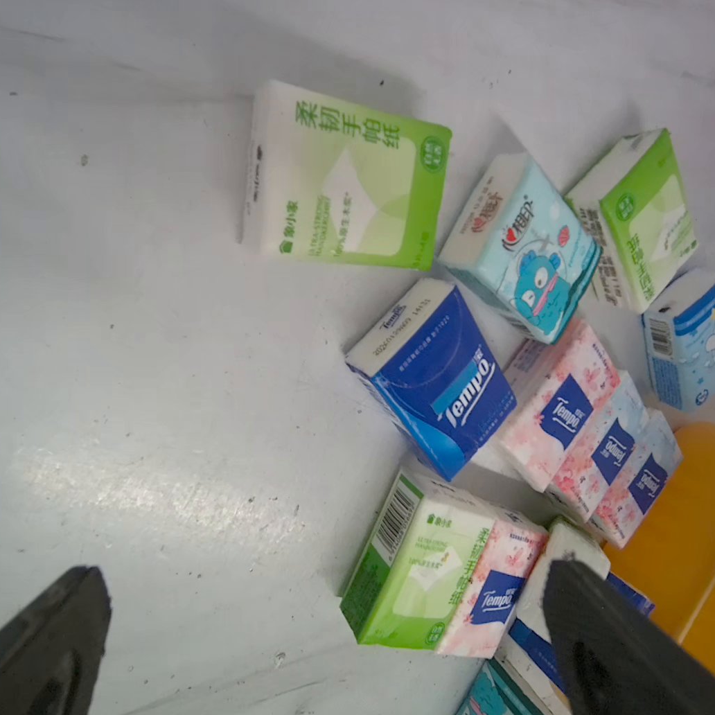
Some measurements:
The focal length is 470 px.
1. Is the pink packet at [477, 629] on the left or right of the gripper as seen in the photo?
right
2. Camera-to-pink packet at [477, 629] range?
24.9 cm
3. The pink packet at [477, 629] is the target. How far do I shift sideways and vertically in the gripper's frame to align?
right: 9.1 cm; down: 16.4 cm
